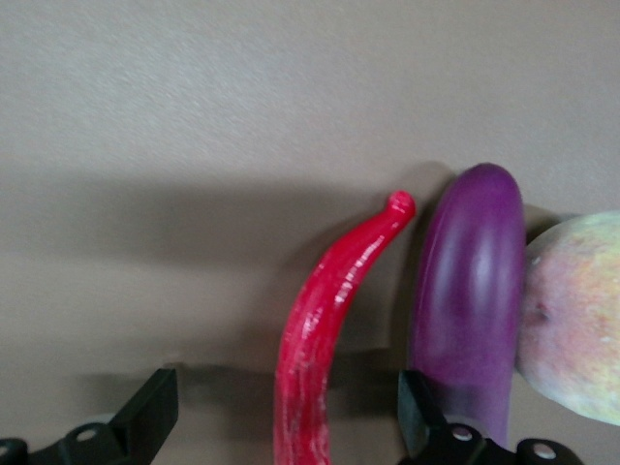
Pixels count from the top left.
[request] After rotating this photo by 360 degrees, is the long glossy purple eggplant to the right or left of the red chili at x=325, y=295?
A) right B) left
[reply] A
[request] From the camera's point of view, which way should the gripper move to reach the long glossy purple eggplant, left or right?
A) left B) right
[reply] B
